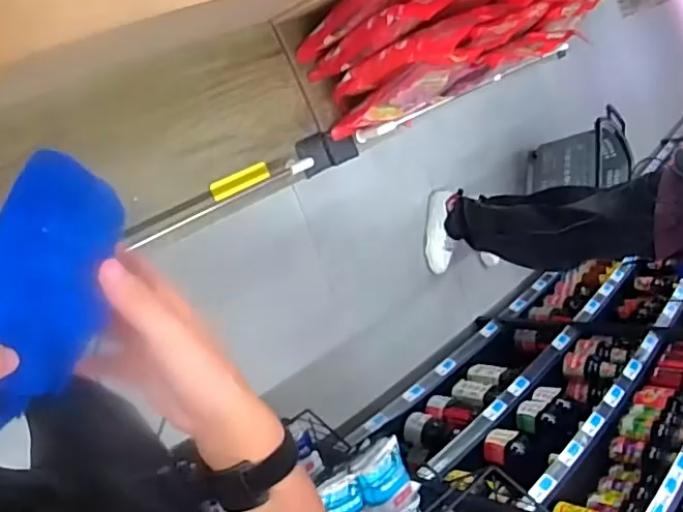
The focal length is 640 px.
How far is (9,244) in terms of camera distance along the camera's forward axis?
297 millimetres

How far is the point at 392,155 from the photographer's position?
2.143 metres

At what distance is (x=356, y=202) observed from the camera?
2060mm

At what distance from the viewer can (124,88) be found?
2.081 ft

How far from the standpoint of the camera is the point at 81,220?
326 millimetres

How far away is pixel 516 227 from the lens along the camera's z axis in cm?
191.0

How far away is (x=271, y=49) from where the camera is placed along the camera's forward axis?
785mm
